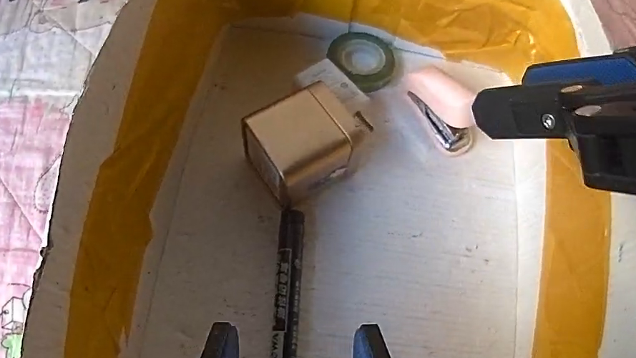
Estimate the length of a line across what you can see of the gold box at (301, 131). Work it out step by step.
True span ≈ 4.9 cm
Edge pixels: (281, 100), (332, 178)
Span in the image = √((332 - 281)² + (178 - 100)²) = 93 px
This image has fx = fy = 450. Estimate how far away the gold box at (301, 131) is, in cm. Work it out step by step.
Distance = focal length × true span / span in the image = 450 × 4.9 / 93 = 23.7 cm
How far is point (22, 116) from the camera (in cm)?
27.5
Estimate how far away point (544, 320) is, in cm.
21.1
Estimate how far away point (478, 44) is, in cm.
26.9
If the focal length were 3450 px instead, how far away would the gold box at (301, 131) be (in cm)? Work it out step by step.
Distance = focal length × true span / span in the image = 3450 × 4.9 / 93 = 181.8 cm
